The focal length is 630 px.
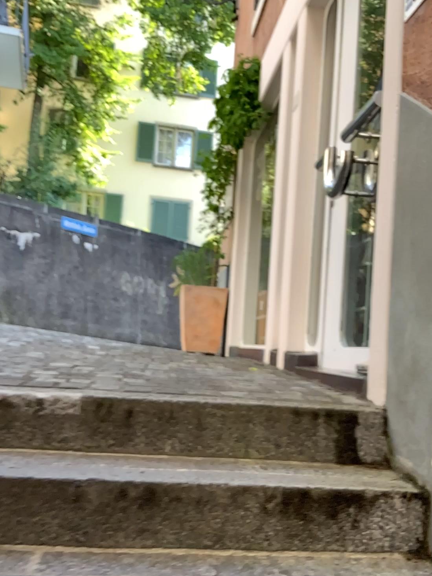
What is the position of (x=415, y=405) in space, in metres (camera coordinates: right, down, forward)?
(0.54, 0.32, 1.69)

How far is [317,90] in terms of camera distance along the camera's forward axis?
3.73 metres

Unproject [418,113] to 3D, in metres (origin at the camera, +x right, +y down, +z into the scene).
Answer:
(0.58, -0.50, 1.84)

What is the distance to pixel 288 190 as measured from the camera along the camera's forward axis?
400cm

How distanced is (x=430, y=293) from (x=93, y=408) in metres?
0.99

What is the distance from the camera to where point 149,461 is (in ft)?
5.41

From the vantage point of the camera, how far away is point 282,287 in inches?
150

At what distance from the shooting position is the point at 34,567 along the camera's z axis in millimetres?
1326

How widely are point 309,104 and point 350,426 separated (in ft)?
8.13

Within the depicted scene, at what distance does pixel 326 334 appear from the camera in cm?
304

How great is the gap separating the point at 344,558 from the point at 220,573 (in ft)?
1.06

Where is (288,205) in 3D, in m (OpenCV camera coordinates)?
(0.45, -0.52, 3.97)

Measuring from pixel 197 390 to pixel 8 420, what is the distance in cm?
61

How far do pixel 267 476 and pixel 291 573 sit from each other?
27cm

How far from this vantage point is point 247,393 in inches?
80.9

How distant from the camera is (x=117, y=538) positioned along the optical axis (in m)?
1.50

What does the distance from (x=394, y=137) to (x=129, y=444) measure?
1.23 m

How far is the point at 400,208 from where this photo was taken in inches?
74.8
